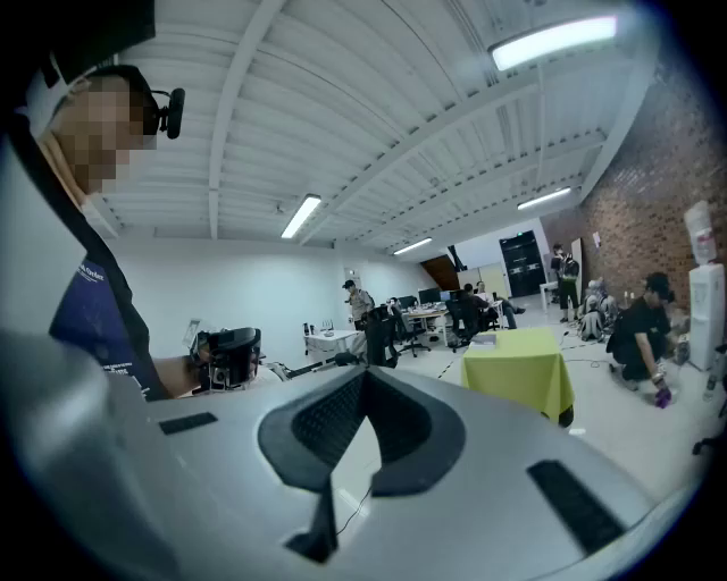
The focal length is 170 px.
Who is nearer to the camera, the surface at (354, 145) or the surface at (225, 245)?

the surface at (354, 145)

What distance separates the surface at (476, 254) from the camera?

6.19 m

Say whether the surface at (399, 331) is located less than 8 m from the camera that shot this.

yes

Need depth of the surface at (336, 340) from the camera.

2.59 m

how much behind the surface at (359, 344) is the surface at (276, 221)

0.88 m

From the surface at (476, 254), how far is the surface at (276, 221)?

6.95 m

